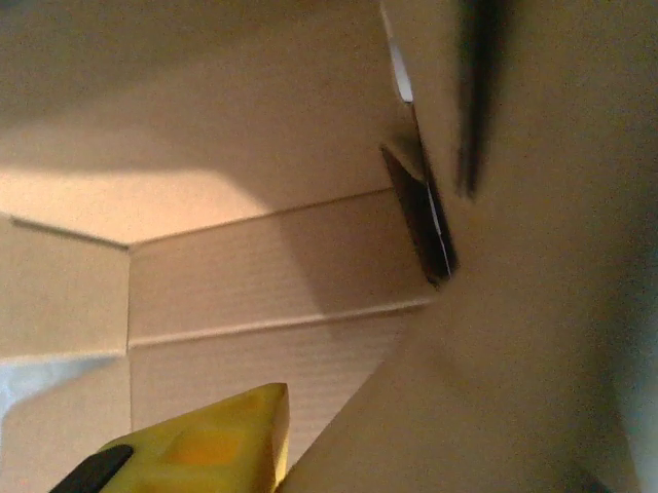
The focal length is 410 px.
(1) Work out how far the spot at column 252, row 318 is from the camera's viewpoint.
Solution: The depth is 6.9 inches.
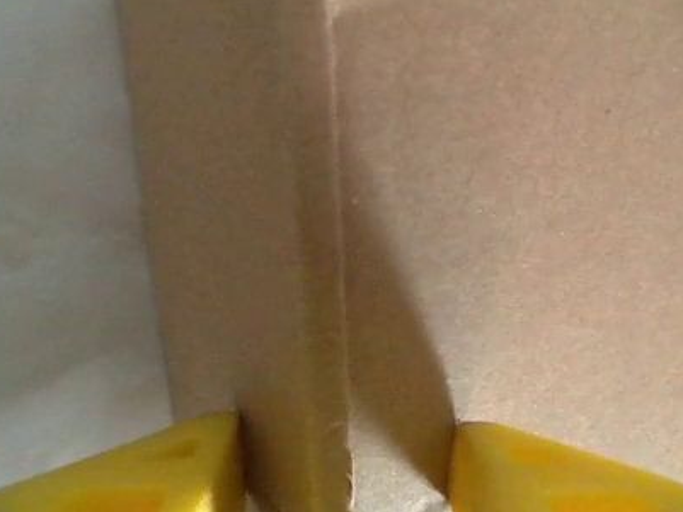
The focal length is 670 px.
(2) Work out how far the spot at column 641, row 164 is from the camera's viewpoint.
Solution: The depth is 4.0 inches.
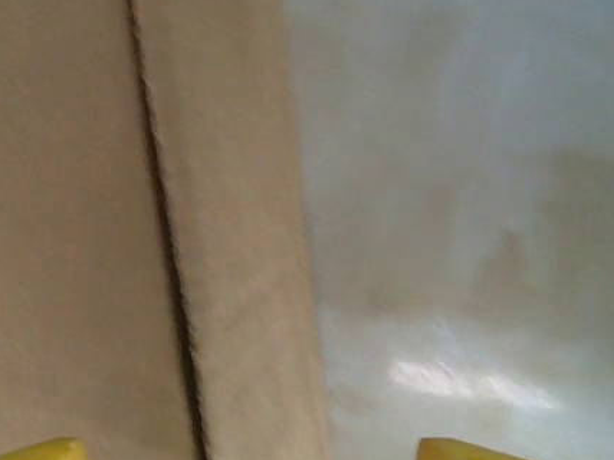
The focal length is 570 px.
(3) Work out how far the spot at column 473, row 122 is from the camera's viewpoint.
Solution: The depth is 4.6 inches.
